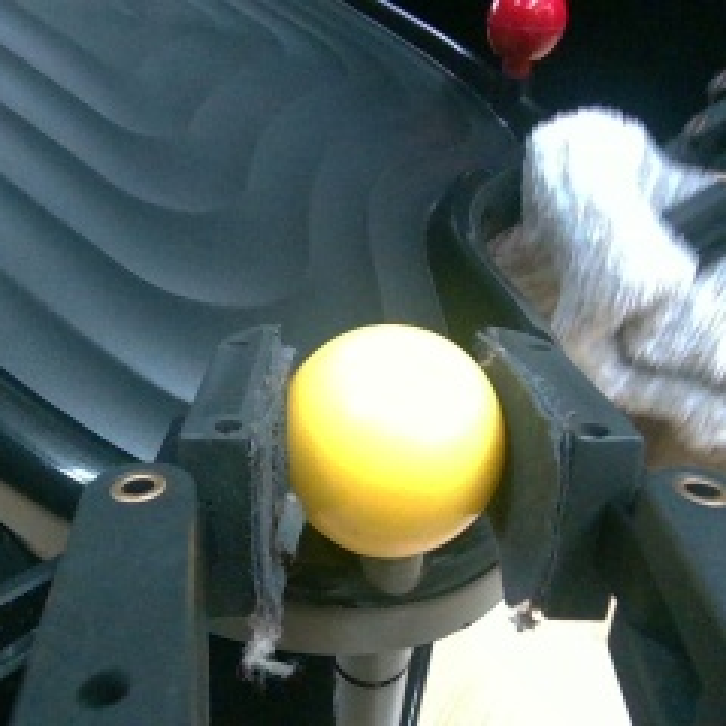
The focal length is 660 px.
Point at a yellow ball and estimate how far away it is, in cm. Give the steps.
Position in the image: (394, 418)
Opposite edges: (396, 325), (396, 555)
Apparent span = 555 − 325 = 230 px
Physical span ≈ 3.2 cm
Distance from the camera = focal length × physical span ÷ apparent span = 660 × 3.2 ÷ 230 = 9.2 cm
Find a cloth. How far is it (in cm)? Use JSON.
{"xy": [709, 346], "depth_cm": 20.2}
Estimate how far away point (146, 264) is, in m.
0.171
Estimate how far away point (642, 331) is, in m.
0.206
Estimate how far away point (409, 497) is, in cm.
8.3
